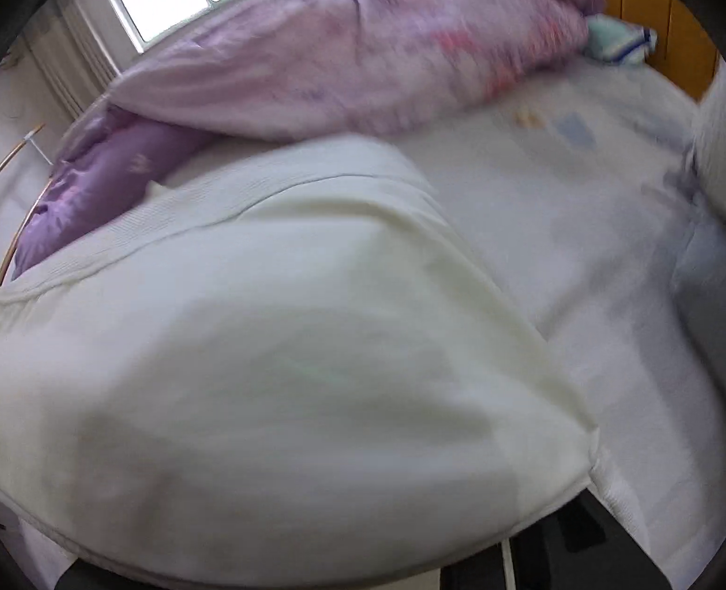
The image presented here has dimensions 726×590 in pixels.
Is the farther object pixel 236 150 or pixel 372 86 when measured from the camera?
pixel 236 150

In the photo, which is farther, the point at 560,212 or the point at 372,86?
the point at 372,86

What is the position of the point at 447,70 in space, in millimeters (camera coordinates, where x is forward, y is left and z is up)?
(238, -94, 249)

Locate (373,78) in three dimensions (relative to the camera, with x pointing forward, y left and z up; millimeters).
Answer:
(258, -12, 243)

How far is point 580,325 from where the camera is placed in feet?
0.51

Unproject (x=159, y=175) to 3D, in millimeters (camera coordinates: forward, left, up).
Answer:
(331, 309, 183)

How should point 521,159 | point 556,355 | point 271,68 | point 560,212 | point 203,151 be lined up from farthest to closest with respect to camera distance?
point 203,151
point 271,68
point 521,159
point 560,212
point 556,355

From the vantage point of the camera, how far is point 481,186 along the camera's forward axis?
0.746 ft

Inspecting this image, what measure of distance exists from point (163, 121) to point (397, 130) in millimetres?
353

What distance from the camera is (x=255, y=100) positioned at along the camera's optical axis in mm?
291

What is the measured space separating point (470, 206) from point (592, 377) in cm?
16.2

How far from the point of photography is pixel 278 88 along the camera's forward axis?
0.29 meters

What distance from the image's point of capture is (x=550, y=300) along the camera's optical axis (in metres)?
0.17

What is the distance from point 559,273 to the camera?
0.17 metres

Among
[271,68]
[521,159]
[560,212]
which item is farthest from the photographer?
[271,68]

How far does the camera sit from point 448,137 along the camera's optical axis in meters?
0.27

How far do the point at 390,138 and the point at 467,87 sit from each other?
12.0cm

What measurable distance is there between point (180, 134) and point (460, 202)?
0.40 metres

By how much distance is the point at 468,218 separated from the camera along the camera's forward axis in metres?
0.21

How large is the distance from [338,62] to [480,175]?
0.767 feet

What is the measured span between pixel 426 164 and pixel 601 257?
181 mm

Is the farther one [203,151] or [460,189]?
[203,151]

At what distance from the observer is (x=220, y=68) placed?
27.2 cm
